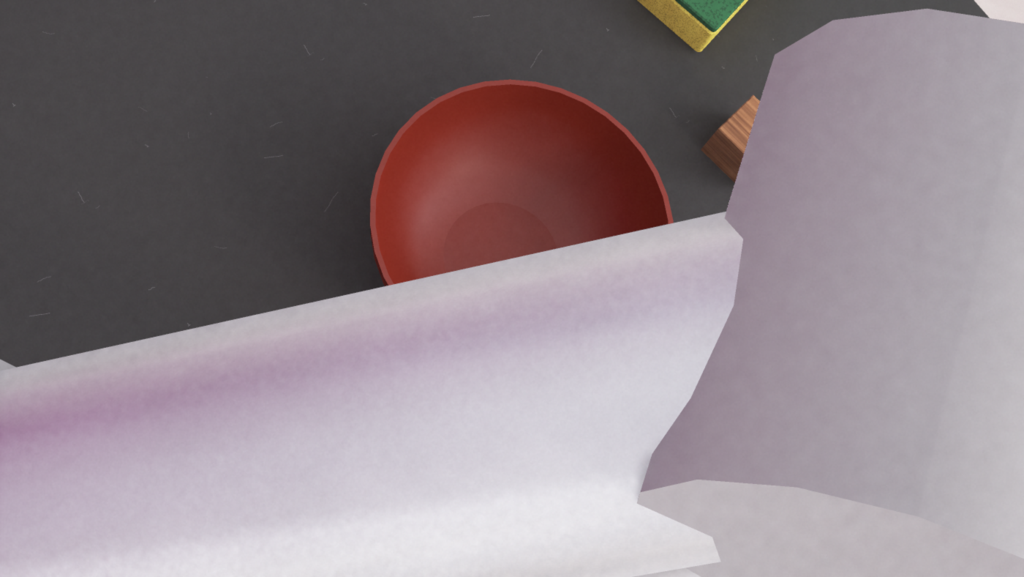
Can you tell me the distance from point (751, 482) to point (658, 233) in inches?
3.18

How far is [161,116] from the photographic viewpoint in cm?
100.5

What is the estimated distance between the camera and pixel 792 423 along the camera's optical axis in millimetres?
359

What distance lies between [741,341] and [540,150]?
65.7 centimetres

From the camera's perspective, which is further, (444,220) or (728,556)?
(444,220)

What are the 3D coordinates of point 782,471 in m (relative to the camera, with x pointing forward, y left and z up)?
(0.355, -0.055, -0.037)

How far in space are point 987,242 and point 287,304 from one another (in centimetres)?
66.1

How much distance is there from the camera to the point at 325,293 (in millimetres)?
994

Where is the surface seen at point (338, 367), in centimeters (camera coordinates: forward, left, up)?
(41.6, 4.2, -1.9)

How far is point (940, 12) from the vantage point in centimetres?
39.3

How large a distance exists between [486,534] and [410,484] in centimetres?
2.1

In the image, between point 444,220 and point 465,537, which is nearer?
point 465,537

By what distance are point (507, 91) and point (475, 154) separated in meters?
0.048

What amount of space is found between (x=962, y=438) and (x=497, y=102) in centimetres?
67.4

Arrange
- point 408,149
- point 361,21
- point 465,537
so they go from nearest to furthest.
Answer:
point 465,537
point 408,149
point 361,21

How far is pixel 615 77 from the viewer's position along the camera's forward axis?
3.541 ft

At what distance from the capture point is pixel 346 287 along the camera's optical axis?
39.28 inches

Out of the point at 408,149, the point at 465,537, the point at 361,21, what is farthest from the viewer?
the point at 361,21

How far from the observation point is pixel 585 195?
1030 millimetres

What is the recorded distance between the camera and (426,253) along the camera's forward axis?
1008 millimetres

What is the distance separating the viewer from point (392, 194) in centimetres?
98.6

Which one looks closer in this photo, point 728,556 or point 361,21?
point 728,556

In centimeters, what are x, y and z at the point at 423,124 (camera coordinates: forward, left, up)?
(98.4, 5.0, 9.3)
